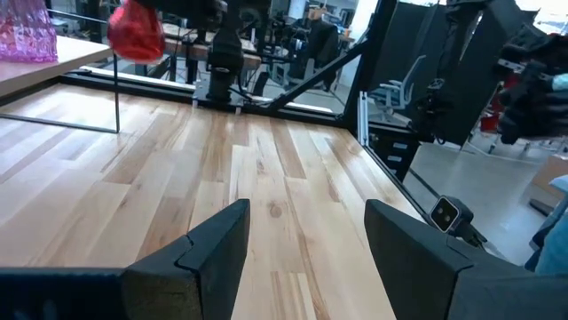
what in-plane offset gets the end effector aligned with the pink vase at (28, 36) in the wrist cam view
Left 26.8cm / up 7.6cm.
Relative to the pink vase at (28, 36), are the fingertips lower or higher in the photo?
Lower.
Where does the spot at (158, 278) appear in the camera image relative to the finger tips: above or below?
Below.
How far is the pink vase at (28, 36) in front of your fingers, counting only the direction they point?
21.3cm.
